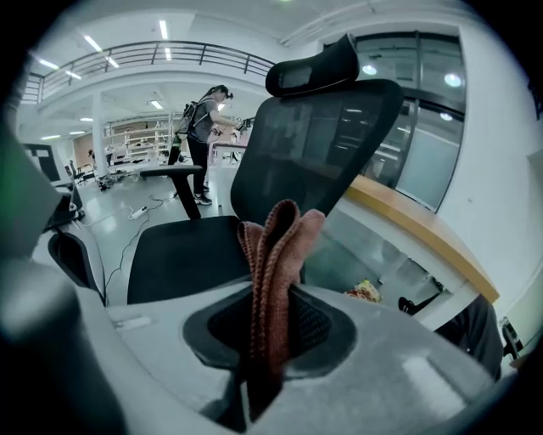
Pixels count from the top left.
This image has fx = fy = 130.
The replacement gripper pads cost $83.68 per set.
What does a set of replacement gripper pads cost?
A set of replacement gripper pads costs $83.68.
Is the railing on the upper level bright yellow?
No, the railing is dark.
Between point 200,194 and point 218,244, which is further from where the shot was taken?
point 200,194
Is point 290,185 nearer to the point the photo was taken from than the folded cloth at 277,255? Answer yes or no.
no
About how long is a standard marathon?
About 42.2 kilometres
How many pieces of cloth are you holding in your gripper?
You are holding one piece of cloth.
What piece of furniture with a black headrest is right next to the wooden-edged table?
Chair
